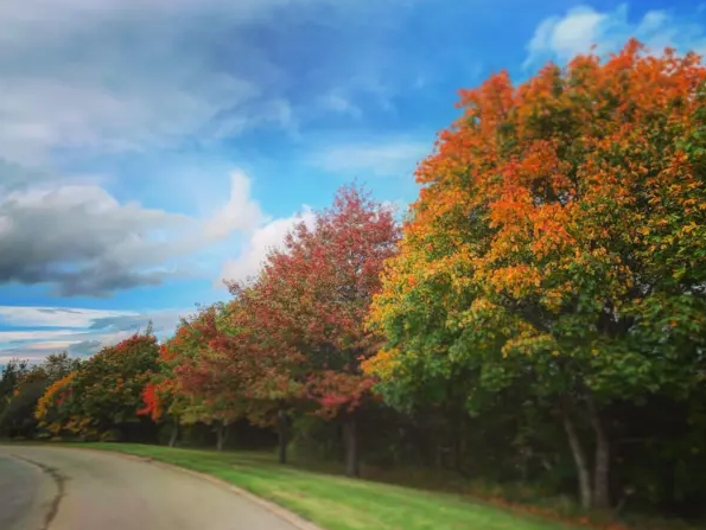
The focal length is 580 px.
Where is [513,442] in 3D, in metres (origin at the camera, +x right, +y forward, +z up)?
(5.78, 20.81, -6.42)

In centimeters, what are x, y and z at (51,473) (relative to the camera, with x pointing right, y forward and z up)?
(-1101, 2122, -763)

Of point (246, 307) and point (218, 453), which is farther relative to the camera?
point (218, 453)

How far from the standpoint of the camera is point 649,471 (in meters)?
16.0

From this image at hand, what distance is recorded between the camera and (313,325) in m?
21.3

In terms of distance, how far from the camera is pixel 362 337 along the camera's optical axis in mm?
21422

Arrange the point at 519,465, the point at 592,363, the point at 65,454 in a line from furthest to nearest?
the point at 65,454 → the point at 519,465 → the point at 592,363

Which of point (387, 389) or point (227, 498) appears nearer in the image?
point (227, 498)

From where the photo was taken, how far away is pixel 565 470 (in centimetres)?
1866

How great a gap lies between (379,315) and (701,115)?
898 cm

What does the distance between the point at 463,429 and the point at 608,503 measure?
8.92 meters

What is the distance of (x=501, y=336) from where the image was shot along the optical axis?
13509mm

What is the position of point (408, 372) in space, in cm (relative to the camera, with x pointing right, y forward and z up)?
(155, 1608, -301)

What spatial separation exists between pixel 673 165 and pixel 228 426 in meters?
38.1

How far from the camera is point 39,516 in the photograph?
38.6 ft

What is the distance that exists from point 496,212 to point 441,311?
11.3 feet

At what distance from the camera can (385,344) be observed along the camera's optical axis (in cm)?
1748

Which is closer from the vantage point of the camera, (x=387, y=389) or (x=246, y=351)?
(x=387, y=389)

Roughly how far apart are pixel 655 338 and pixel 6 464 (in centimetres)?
2837

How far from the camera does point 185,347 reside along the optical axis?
33189mm

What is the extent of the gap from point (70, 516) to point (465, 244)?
10210 mm

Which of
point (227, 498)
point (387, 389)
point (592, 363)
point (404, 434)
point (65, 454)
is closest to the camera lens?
point (592, 363)

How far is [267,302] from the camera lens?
23.5 metres
